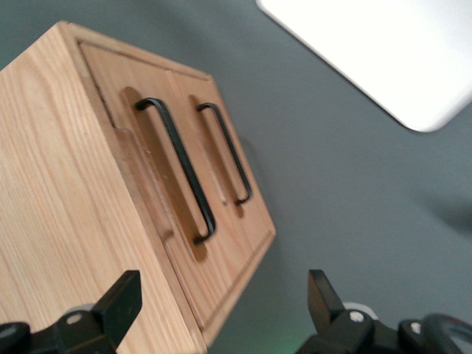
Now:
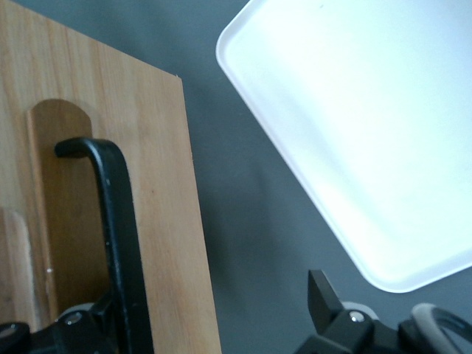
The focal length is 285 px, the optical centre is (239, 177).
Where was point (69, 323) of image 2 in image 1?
on the gripper
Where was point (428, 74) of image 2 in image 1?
out of view
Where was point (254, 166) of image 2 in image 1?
[307, 80]
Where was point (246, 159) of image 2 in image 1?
[299, 77]
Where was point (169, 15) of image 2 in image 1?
out of view
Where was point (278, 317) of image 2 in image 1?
[348, 187]
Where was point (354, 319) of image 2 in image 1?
on the gripper
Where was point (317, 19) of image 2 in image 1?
out of view
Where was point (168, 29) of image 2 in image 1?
out of view
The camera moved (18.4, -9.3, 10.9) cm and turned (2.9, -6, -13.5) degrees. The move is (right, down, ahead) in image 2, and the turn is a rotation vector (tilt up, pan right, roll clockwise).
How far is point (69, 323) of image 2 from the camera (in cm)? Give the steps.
In image 1: it moves with the camera, so can't triangulate
Estimated depth ≈ 9.4 cm
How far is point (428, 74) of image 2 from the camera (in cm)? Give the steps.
In image 1: out of view, so can't triangulate
Estimated depth ≈ 28.7 cm
